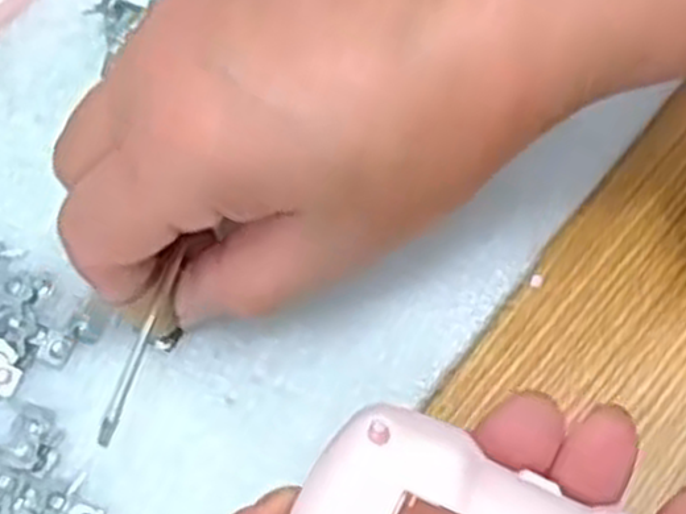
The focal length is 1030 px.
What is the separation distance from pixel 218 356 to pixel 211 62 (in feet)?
0.31

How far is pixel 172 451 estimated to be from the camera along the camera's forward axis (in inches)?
11.09

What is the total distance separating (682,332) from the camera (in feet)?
0.95

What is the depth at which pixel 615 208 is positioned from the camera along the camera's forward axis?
310 millimetres

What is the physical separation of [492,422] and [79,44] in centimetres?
20.5

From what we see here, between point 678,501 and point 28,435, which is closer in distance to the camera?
point 678,501

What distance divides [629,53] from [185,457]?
0.15 m

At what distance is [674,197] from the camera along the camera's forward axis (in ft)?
1.02

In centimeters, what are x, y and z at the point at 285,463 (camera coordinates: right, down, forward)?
(-1.5, 5.6, 27.7)

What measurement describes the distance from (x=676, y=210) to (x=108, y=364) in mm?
172

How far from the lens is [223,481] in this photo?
0.908ft

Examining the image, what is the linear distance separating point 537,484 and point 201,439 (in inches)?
4.22

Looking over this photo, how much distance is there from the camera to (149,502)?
0.905 feet

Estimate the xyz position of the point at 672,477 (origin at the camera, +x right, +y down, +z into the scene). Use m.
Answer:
(0.089, 0.059, 0.269)

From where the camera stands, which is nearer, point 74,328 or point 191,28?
point 191,28

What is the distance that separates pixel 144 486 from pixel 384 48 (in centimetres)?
13.5

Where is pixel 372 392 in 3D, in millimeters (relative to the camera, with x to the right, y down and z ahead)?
(8, 38, 283)

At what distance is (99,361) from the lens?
29.4cm

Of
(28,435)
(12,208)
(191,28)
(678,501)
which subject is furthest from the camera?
(12,208)

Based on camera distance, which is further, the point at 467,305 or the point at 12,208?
the point at 12,208

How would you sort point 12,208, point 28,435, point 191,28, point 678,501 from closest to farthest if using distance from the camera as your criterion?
point 678,501 → point 191,28 → point 28,435 → point 12,208

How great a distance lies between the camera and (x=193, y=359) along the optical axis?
292 mm

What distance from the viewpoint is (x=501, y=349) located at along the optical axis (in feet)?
0.96
